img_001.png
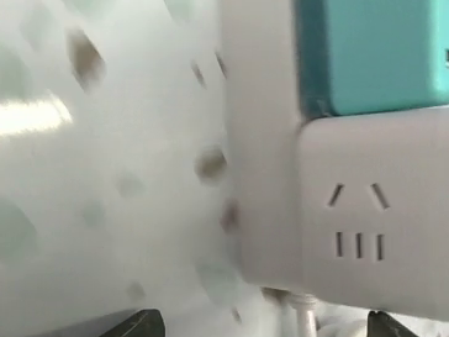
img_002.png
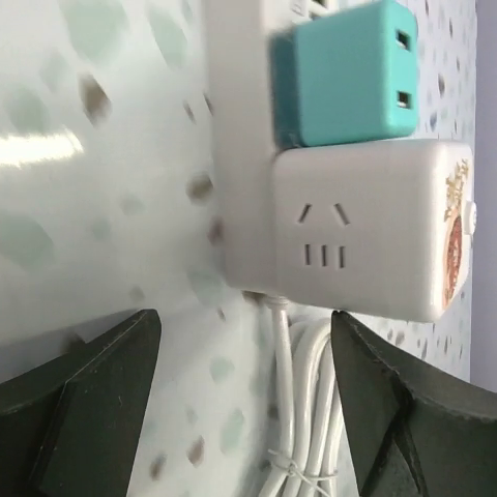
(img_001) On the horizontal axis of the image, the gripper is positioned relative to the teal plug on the left.
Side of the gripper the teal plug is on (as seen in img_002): right
